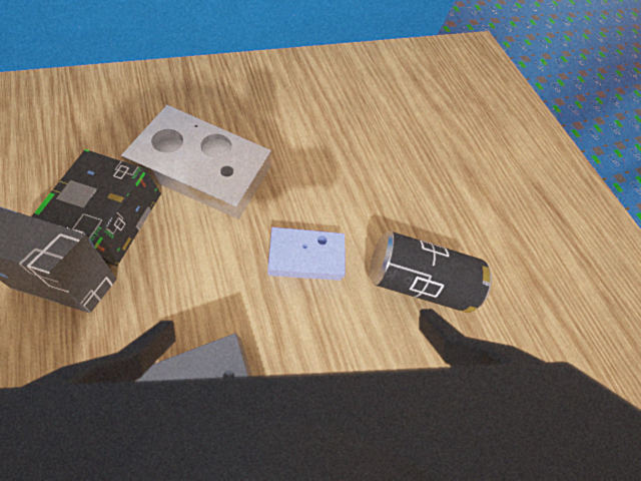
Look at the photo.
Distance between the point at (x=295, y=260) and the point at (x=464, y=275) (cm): 18.4 centimetres
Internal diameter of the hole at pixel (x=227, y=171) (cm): 1.6 centimetres
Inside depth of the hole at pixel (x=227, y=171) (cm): 1.7 centimetres
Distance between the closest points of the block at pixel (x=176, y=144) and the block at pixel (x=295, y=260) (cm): 4.6 centimetres
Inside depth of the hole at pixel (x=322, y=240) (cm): 1.7 centimetres
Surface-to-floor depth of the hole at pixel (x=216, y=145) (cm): 1.0 centimetres
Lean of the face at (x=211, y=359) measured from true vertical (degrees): 90 deg
